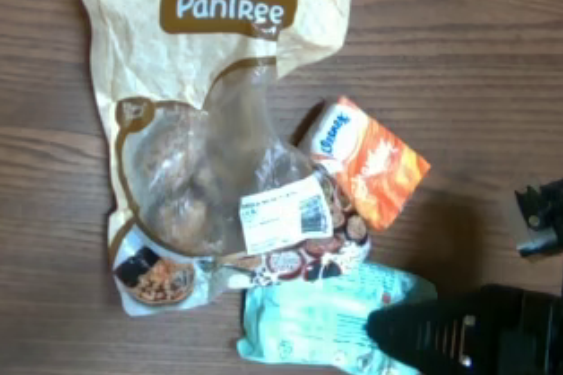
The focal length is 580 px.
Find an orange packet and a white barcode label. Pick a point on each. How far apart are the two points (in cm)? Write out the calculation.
Orange packet: pixel (375, 167), depth ≈ 35.0 cm
White barcode label: pixel (284, 214), depth ≈ 30.8 cm
Gap in the image plane ≈ 6.5 cm
Depth gap = 35.0 − 30.8 = 4.2 cm
Straight-line distance = √(gap in the image plane² + depth gap²) = √(6.5² + 4.2²) = 7.7 cm
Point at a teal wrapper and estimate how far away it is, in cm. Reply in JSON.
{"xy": [303, 316], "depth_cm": 34.2}
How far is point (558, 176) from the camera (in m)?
0.419
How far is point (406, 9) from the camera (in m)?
0.389
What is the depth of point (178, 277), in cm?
32.3
